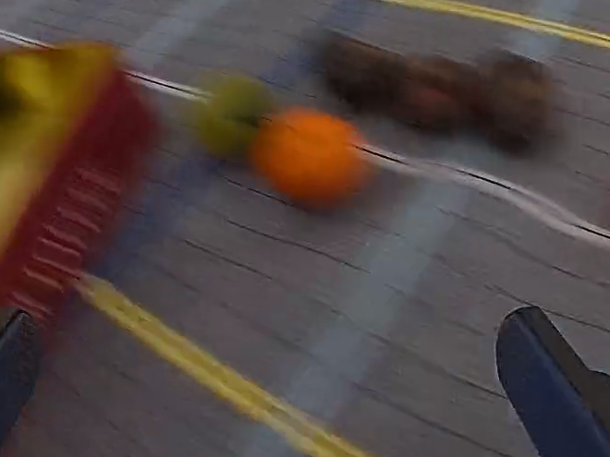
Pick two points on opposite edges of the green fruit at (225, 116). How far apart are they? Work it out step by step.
Physical size ≈ 3.6 cm
Endpoints: (206, 151), (247, 77)
Size in the image = √((247 - 206)² + (151 - 77)²) = 85 px
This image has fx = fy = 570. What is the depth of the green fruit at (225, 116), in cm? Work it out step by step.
Distance = focal length × physical size / size in the image = 570 × 3.6 / 85 = 24.1 cm
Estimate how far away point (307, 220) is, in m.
0.218
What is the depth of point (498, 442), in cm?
14.0
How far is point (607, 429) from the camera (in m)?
0.063
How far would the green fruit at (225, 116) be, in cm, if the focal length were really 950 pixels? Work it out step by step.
Distance = focal length × physical size / size in the image = 950 × 3.6 / 85 = 40.2 cm
